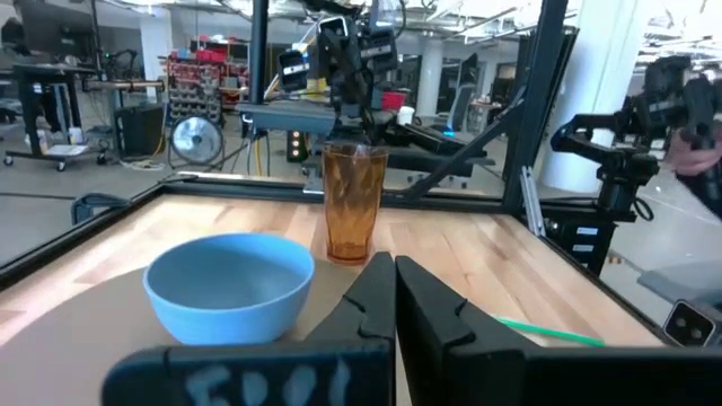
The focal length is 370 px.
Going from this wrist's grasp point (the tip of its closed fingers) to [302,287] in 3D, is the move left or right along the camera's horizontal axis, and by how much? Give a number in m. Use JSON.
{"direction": "left", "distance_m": 0.065}

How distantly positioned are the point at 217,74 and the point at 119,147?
1.176 meters

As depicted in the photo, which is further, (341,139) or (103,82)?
(103,82)

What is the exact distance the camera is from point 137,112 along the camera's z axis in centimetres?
351.1

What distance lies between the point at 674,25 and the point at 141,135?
204.10 inches

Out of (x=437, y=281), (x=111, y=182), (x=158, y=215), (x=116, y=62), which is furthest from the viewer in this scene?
(x=116, y=62)

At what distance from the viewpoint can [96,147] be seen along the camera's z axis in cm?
347.9

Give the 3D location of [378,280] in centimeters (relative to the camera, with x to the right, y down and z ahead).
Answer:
(0.3, 1.7, 8.5)

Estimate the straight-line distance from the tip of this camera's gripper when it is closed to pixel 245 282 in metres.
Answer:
0.323

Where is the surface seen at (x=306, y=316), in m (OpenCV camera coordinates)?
(-0.063, 0.119, 0.395)

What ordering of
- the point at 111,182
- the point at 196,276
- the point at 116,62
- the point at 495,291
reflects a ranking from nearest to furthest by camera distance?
the point at 196,276 < the point at 495,291 < the point at 111,182 < the point at 116,62

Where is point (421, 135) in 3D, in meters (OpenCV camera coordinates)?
(0.174, -0.215, 1.115)

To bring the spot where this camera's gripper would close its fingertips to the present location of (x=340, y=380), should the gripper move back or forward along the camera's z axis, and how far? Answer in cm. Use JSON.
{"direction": "back", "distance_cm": 7.3}

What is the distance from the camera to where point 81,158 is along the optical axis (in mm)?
3378

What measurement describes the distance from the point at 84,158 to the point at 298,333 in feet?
13.116

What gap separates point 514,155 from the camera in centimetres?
75.0

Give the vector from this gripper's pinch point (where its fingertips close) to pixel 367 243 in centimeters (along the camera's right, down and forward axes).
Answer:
(-0.6, 3.5, 43.1)

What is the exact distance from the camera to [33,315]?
0.371 meters

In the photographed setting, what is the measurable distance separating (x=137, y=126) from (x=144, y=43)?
3.776 ft

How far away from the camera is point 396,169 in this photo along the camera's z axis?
1.040 m

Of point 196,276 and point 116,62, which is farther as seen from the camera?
point 116,62

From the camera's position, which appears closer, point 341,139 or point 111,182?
point 341,139

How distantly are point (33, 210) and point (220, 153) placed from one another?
4.701ft

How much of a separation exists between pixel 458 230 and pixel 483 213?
0.402 ft

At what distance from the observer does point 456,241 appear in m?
0.626

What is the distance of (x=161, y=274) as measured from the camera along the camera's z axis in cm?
34.6

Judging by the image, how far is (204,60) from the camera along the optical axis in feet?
12.143
